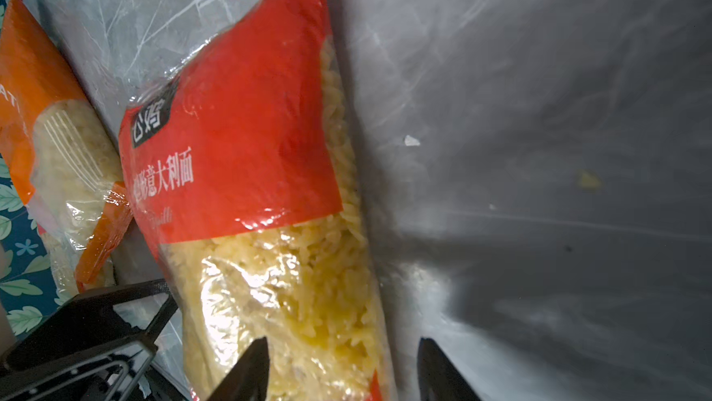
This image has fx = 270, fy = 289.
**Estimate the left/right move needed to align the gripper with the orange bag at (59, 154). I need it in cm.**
left by 27.8

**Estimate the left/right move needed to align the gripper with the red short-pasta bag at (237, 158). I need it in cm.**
left by 3.7

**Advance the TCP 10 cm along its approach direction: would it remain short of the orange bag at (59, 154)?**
Yes.

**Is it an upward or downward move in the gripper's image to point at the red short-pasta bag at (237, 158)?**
up

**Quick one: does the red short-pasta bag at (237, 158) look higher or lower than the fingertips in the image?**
Higher.

